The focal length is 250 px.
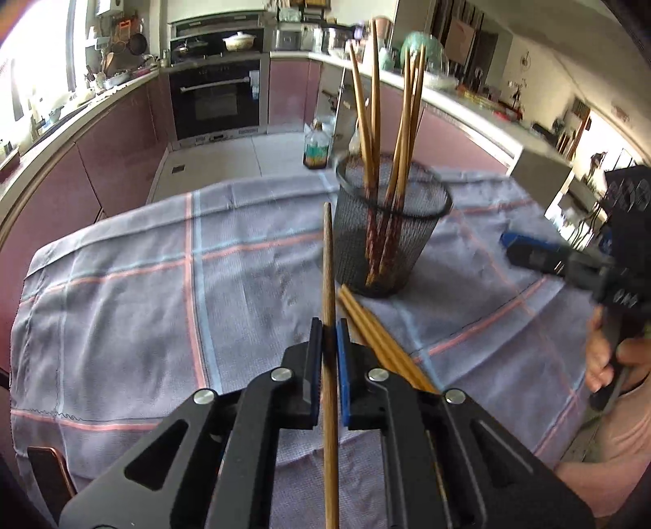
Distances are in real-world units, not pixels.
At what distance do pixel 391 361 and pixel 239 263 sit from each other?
15.5cm

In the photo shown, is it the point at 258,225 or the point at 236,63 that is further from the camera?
the point at 236,63

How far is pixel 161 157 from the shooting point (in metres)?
1.56

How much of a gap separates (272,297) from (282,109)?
7.307 feet

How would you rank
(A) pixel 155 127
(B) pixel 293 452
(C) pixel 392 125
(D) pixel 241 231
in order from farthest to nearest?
1. (A) pixel 155 127
2. (C) pixel 392 125
3. (D) pixel 241 231
4. (B) pixel 293 452

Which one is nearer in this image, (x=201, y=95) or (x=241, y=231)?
(x=241, y=231)

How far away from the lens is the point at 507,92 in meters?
2.85

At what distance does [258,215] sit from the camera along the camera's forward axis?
264 mm

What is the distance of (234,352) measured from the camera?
6.73 inches

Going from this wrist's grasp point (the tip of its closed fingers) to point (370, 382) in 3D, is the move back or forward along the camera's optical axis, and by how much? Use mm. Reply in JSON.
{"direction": "back", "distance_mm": 54}

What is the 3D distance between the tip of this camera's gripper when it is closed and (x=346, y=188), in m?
0.09

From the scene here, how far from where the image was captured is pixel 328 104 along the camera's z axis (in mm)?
1647

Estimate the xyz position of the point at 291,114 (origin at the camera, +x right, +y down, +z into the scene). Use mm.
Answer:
(-332, -1345, 1975)

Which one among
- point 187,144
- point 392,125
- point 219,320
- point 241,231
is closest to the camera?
point 219,320

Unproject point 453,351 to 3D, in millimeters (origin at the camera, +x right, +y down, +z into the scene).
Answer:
(110, 78, 191)

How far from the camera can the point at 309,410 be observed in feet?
0.23

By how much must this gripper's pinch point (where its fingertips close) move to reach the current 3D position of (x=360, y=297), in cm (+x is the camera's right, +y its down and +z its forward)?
(2.9, -0.4, 8.6)

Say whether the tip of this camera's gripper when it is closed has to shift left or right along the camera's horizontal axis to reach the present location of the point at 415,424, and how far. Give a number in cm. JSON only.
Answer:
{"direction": "right", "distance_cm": 2.4}

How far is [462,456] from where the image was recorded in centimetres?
4.2

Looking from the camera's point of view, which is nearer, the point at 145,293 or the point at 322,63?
the point at 145,293

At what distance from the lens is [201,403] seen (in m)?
0.06

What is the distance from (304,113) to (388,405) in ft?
7.93

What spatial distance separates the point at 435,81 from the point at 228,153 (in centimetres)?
162.0

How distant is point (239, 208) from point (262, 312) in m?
0.13

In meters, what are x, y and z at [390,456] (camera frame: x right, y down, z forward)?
(0.016, 0.049, 0.048)

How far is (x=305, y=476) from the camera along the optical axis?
0.12m

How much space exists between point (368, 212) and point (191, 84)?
2.18 metres
